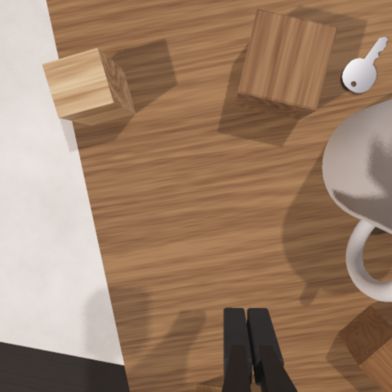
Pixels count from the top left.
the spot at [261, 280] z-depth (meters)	0.243
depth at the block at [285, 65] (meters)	0.178
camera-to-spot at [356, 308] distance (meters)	0.238
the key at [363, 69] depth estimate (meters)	0.215
